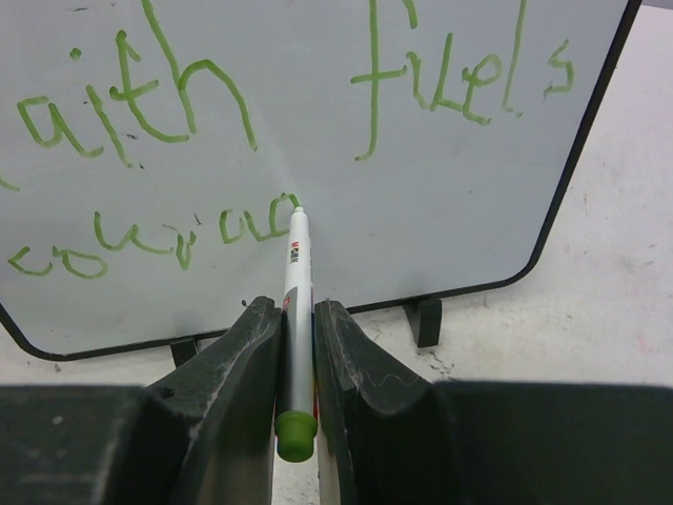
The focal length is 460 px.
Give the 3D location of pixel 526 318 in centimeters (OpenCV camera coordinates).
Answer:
(11.9, 4.1, 29.4)

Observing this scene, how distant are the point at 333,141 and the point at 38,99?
0.375ft

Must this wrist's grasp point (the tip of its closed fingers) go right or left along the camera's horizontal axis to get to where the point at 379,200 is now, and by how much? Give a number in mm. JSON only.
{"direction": "right", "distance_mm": 33}

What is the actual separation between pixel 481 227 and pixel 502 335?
0.267ft

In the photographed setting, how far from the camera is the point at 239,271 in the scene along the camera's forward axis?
0.232 metres

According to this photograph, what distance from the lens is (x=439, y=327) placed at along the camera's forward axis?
0.874ft

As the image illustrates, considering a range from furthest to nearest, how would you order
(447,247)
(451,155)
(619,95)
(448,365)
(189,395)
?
(619,95)
(448,365)
(447,247)
(451,155)
(189,395)

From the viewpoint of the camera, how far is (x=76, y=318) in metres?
0.229

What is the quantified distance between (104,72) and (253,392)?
0.457 feet

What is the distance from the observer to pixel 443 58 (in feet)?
0.595

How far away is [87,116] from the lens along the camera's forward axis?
16.7cm

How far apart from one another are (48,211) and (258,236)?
0.092m

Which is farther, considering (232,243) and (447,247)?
(447,247)

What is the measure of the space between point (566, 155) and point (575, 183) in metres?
0.150

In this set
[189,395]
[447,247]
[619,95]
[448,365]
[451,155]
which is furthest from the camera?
[619,95]

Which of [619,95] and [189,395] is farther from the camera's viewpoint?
[619,95]

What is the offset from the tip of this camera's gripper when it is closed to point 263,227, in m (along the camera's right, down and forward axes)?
(-0.022, -0.030, 0.068)

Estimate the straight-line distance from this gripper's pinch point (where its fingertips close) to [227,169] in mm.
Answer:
77

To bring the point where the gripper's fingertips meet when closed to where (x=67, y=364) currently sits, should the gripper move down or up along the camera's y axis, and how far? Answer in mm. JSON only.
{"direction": "down", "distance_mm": 48}

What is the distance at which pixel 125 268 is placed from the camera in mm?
216

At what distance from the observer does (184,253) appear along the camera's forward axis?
8.54 inches

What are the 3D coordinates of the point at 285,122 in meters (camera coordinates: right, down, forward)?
(-0.021, -0.053, 0.185)

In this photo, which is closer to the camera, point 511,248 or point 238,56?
point 238,56

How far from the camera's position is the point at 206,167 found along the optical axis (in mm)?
191

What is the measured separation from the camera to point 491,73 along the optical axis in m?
0.189

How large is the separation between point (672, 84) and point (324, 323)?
0.473 m

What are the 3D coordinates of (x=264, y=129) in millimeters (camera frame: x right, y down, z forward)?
(-30, -50, 186)
